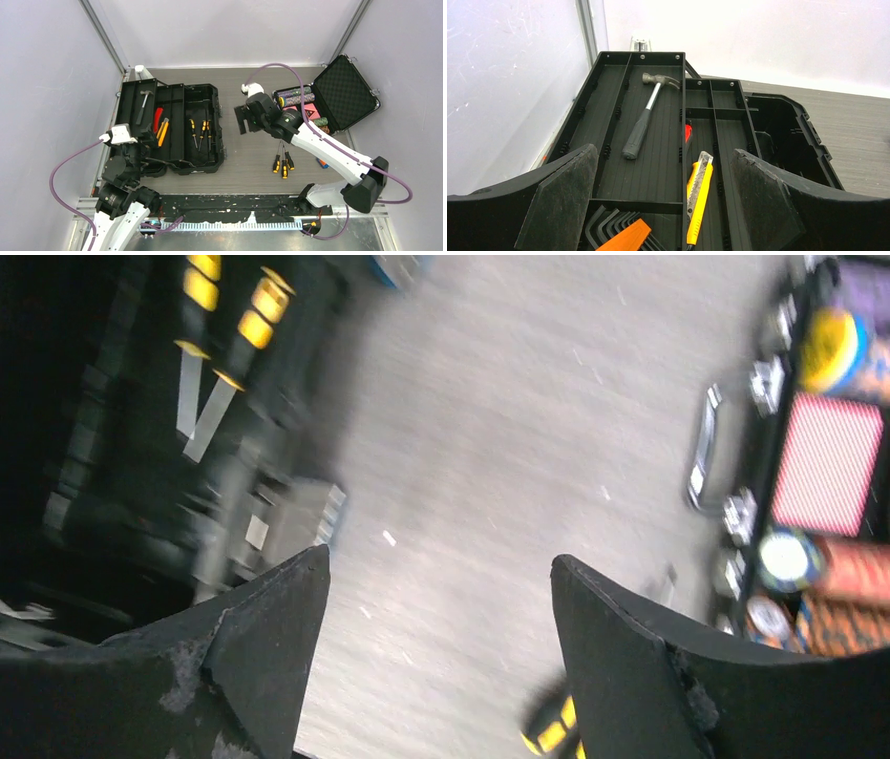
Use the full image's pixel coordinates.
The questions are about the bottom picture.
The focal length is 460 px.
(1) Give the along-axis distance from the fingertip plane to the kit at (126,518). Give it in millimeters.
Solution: Approximately 136 mm.
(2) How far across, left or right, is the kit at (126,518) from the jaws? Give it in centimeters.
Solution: Just about 25.0 cm left.
